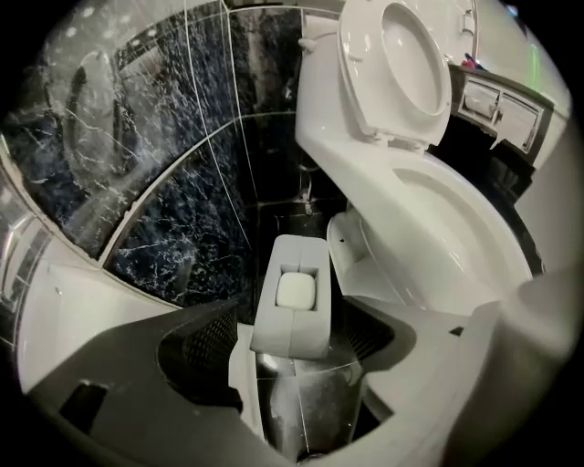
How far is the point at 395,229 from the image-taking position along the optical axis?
125 millimetres

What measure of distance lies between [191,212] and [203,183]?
0.197 feet

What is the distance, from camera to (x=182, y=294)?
11.1cm

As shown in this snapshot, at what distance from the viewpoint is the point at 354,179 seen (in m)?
0.175

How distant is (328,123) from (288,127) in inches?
9.36

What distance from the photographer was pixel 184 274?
0.404ft

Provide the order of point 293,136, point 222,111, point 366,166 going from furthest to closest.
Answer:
1. point 293,136
2. point 222,111
3. point 366,166

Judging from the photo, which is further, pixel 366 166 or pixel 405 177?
pixel 405 177

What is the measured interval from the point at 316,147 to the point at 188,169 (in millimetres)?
252

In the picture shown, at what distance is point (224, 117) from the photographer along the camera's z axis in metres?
0.250

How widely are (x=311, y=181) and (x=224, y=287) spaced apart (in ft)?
1.956

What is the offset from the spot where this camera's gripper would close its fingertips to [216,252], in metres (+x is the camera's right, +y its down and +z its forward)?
(-0.125, -0.020, 0.097)

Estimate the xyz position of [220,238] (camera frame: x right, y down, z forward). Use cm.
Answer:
(-12.0, 1.2, 22.7)

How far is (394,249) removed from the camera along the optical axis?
128 mm

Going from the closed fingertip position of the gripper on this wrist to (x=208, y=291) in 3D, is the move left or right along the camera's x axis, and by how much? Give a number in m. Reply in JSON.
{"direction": "left", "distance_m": 0.116}

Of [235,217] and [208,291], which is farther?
[235,217]

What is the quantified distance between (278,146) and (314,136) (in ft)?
0.883

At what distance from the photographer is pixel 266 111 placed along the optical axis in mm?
400

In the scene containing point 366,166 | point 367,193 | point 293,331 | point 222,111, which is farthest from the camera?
point 222,111

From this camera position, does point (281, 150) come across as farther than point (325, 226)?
No

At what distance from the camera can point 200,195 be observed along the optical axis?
172mm

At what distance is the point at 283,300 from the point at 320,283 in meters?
0.027

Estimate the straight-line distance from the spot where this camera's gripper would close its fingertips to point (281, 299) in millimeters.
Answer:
33

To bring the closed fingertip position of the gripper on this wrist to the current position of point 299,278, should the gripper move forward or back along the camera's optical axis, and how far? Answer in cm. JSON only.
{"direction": "back", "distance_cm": 2.0}

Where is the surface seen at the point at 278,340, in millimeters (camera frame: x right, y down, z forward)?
(-6, 64, 69)

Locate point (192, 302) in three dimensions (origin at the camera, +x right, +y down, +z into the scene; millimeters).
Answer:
(-106, 78, 123)

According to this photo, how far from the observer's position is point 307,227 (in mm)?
632
